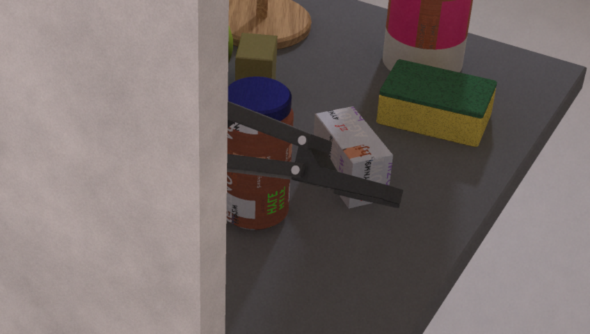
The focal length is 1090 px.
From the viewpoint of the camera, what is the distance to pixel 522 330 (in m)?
1.830

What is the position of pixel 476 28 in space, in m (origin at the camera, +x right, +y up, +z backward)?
(0.445, 0.341, -2.673)

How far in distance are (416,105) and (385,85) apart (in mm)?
38

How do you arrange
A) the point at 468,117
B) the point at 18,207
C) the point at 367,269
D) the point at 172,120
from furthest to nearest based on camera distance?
the point at 468,117, the point at 367,269, the point at 18,207, the point at 172,120

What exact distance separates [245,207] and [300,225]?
0.058 meters

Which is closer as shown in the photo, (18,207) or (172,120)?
(172,120)

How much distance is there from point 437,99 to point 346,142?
0.134 meters

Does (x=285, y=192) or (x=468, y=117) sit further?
(x=468, y=117)

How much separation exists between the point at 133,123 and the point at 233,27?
806 millimetres

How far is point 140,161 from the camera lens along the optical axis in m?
0.423

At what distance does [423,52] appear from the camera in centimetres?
113.9

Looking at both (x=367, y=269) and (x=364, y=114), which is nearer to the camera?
(x=367, y=269)

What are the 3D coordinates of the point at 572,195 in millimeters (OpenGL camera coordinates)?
(546, -55, -2141)

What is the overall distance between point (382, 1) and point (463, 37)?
5.381ft

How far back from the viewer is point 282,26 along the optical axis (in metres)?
1.216

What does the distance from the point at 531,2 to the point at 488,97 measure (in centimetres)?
181.7

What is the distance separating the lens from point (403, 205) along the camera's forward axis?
0.986m

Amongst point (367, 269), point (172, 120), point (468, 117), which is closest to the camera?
point (172, 120)

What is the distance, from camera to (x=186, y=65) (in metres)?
0.385

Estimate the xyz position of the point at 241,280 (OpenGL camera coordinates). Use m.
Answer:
(-0.044, -0.094, -0.895)

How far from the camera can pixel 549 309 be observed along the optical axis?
1.875 metres

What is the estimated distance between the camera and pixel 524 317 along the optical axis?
1855 mm

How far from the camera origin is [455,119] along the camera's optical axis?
105.4cm
